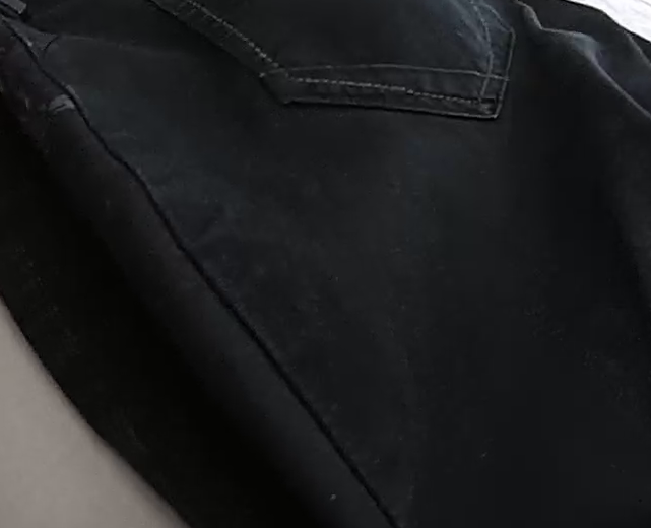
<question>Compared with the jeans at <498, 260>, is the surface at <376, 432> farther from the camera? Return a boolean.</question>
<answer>False</answer>
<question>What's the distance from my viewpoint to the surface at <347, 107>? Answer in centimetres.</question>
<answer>Roughly 17.6 cm from the viewpoint.</answer>
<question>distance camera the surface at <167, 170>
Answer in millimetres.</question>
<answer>It's about 153 mm away.</answer>
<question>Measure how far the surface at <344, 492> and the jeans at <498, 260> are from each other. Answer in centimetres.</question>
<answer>The distance is about 7.5 cm.</answer>
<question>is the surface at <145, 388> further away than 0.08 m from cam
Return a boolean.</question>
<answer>True</answer>
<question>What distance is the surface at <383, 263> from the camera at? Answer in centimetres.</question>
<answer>15.1 cm or so.</answer>
